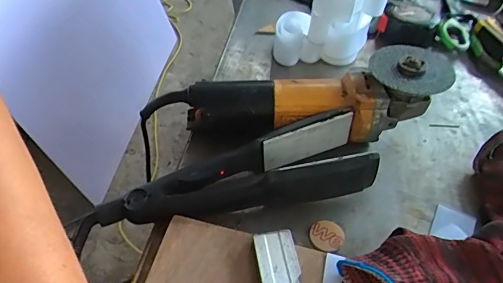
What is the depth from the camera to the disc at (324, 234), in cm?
41.2
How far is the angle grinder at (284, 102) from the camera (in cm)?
47.5
